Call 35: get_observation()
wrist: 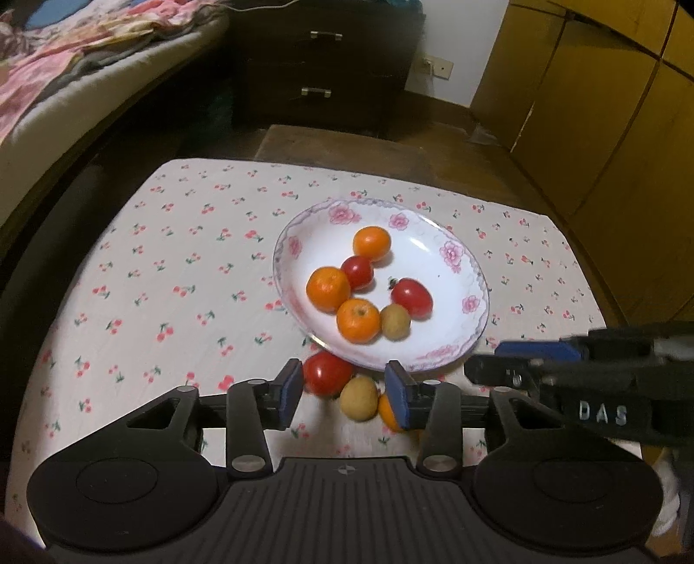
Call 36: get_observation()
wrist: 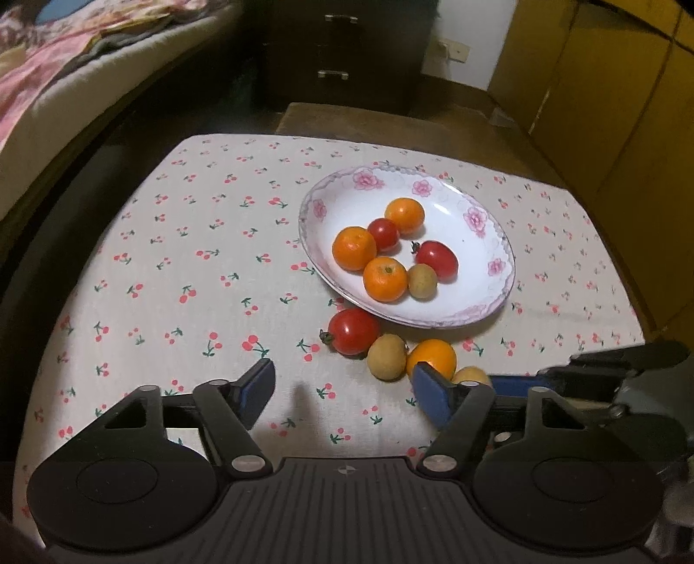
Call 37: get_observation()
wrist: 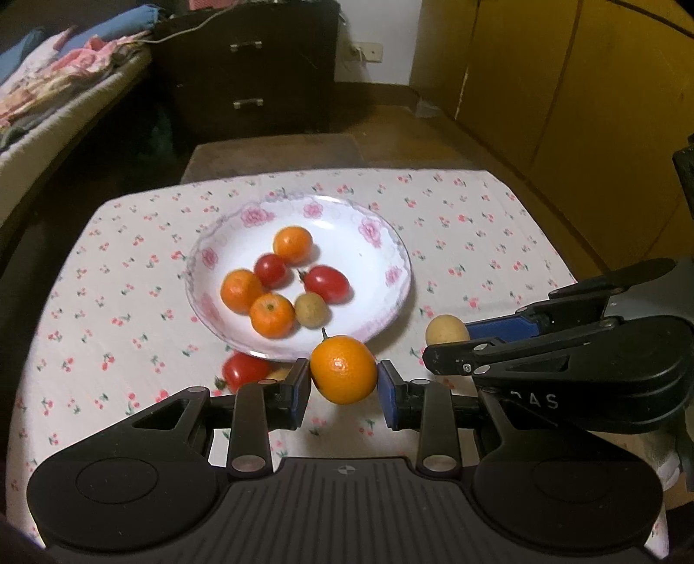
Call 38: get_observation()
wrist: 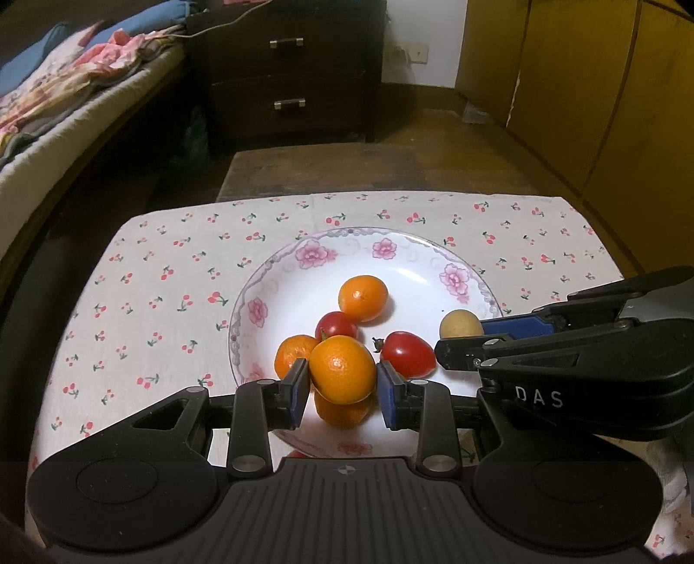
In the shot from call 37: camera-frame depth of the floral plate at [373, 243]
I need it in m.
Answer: 0.299m
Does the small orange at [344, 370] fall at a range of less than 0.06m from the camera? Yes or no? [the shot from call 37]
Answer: no
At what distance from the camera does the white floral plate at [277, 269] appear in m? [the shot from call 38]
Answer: 0.242m
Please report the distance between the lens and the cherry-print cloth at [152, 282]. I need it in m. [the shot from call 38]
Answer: 0.267m
